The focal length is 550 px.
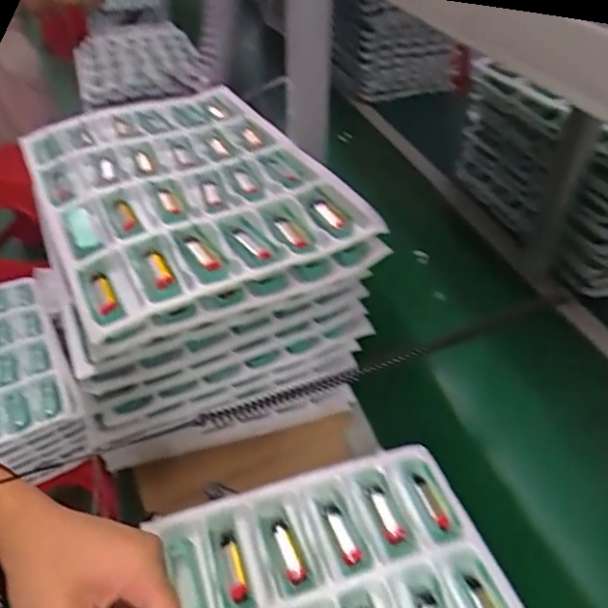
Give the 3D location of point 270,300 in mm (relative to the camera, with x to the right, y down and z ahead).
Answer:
(-34, -3, 561)

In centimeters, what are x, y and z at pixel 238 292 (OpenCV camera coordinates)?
(-6.5, -1.1, 54.9)

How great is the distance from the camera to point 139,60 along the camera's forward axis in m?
1.37

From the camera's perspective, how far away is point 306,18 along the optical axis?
1.798 feet

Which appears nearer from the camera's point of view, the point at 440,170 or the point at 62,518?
the point at 62,518

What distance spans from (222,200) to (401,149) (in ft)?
2.54

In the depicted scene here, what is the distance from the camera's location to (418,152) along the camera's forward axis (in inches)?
48.56

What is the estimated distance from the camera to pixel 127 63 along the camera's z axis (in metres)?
1.37

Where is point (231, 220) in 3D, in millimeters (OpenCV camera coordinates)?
(-78, -89, 588)

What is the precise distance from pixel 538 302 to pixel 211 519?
0.70 metres

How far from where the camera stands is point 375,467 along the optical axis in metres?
0.60

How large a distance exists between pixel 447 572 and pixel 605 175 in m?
0.62

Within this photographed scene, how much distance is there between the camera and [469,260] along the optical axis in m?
1.15

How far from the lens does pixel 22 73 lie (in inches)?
63.25

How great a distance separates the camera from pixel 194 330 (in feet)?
1.81

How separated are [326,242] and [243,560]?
32.0cm

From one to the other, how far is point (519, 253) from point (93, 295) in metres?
0.82

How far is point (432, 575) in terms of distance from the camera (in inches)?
20.34

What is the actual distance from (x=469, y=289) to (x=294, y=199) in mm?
717

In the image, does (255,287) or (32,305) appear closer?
(255,287)

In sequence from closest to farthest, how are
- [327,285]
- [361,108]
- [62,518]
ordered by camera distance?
[62,518], [327,285], [361,108]

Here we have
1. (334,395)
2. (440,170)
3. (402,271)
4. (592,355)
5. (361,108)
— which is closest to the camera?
(334,395)
